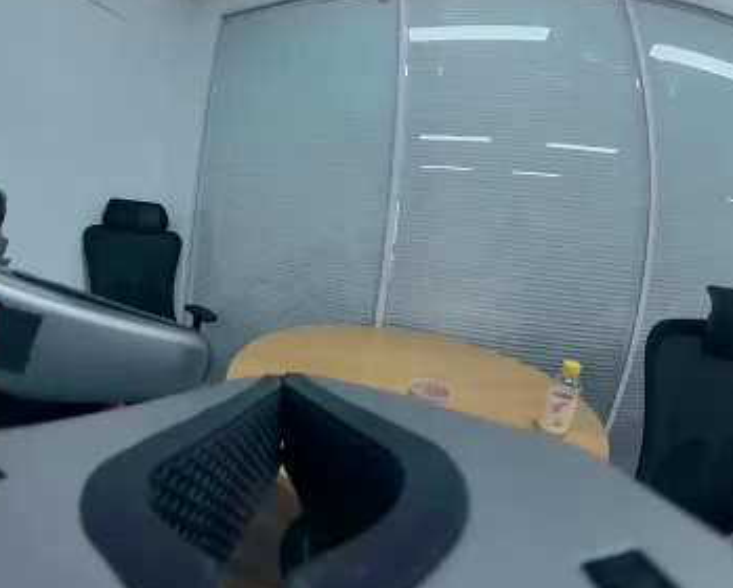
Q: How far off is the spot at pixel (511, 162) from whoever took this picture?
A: about 123 cm
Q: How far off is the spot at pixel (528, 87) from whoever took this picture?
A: about 114 cm
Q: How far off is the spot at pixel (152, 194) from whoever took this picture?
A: about 141 cm
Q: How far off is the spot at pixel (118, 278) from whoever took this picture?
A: about 123 cm
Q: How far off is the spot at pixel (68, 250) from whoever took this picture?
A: about 104 cm
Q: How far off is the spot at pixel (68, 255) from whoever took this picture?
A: about 105 cm
